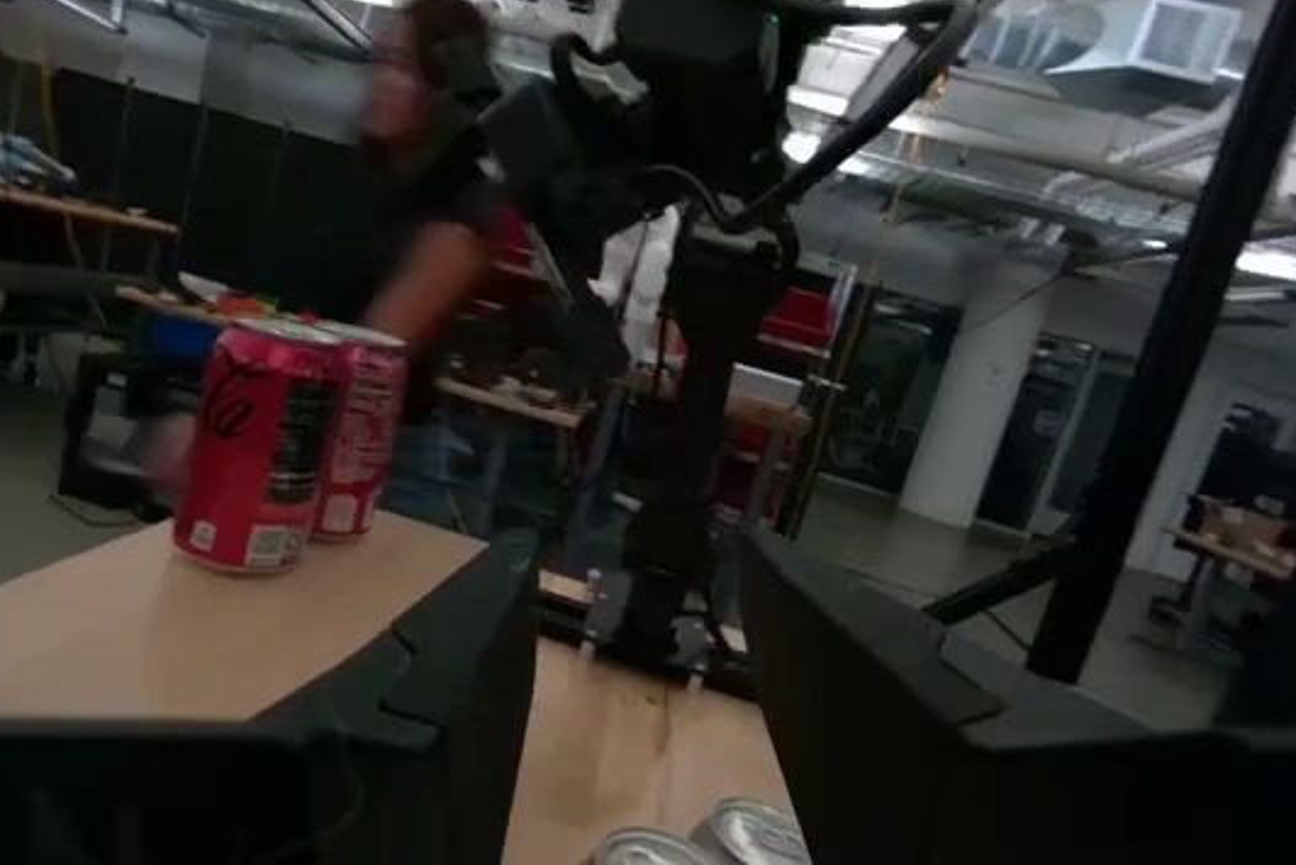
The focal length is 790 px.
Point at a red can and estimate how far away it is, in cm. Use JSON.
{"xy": [266, 417], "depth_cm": 37.9}
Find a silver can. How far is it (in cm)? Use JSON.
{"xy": [732, 829], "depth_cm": 34.6}
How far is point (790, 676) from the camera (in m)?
0.088
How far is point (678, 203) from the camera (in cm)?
38.6
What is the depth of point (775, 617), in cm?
9.2
